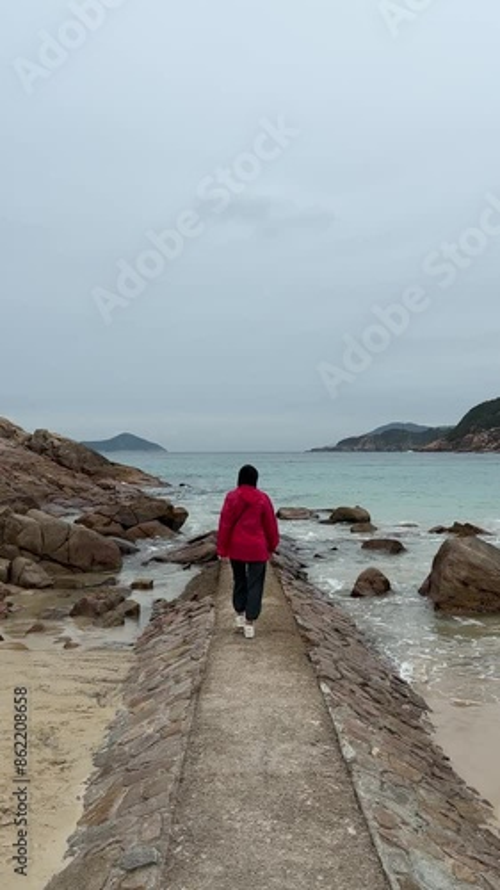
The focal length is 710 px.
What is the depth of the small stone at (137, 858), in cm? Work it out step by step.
Opposite edges: (119, 864), (159, 852)
Physical span ≈ 25.5 cm
Apparent span = √((159 − 119)² + (864 − 852)²) = 42 px
Distance from the camera = focal length × physical span / apparent span = 710 × 25.5 / 42 = 431.1 cm
